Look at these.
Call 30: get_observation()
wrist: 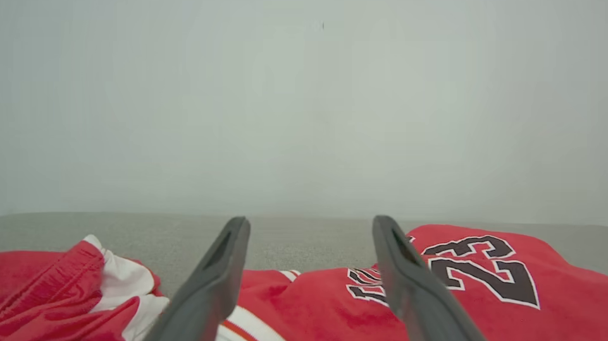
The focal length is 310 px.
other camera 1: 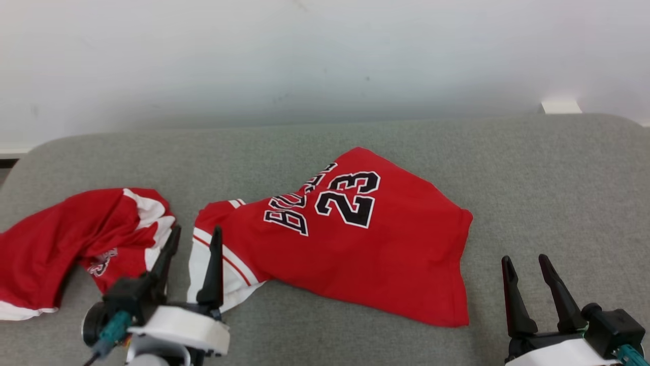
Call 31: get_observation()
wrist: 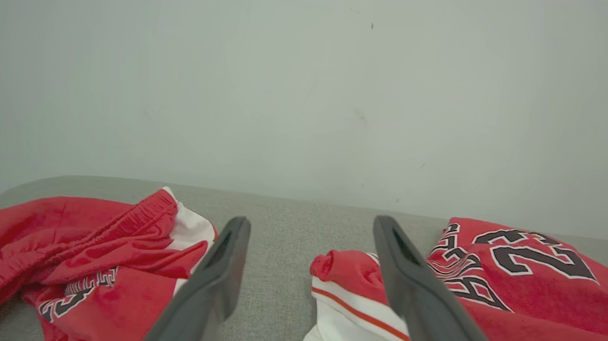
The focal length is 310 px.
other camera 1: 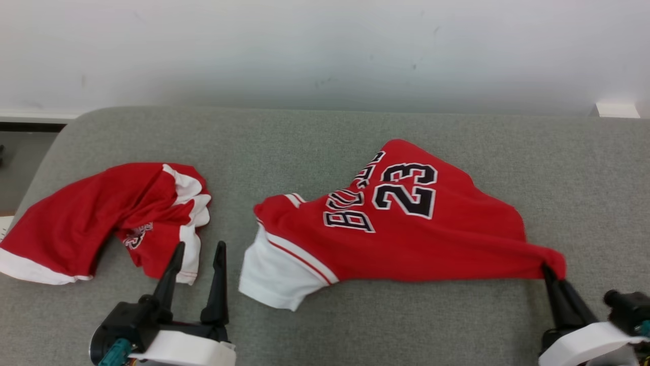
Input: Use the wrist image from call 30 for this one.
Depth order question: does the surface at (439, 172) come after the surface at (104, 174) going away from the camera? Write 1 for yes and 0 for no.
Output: 1
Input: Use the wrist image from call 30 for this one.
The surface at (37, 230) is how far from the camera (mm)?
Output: 327
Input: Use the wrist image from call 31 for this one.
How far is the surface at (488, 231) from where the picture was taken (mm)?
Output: 302
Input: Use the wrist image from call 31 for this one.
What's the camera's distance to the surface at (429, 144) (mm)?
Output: 559
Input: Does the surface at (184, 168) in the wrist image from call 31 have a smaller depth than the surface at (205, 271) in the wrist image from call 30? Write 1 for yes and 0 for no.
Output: 0
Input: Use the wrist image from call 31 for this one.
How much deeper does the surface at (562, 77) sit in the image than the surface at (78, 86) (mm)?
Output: 86
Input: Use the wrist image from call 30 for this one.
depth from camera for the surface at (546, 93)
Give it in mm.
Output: 551
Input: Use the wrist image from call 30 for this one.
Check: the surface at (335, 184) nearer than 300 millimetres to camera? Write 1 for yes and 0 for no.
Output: 0
